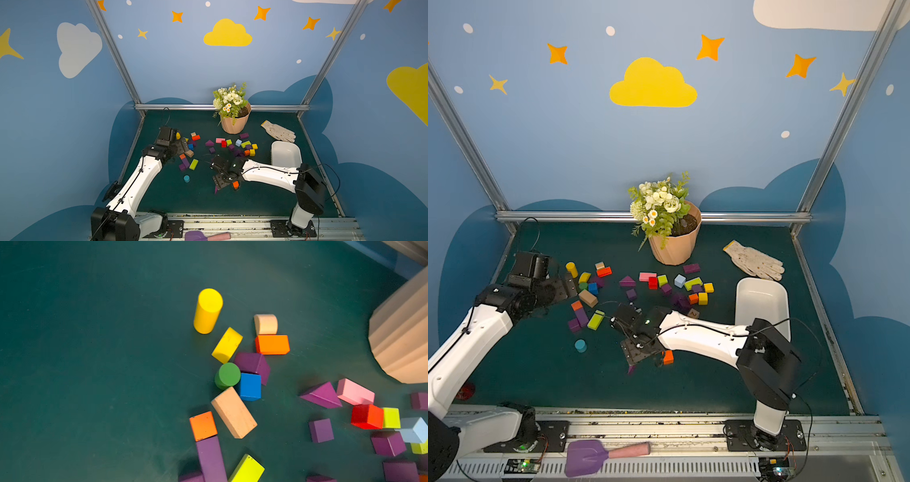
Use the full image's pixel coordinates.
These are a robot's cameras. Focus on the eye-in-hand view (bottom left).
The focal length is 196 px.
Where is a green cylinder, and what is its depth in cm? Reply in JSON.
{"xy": [227, 375], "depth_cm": 25.6}
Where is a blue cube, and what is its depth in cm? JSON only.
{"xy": [250, 386], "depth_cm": 26.2}
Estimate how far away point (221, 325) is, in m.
0.298
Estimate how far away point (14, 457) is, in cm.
21.6
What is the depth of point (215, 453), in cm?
25.2
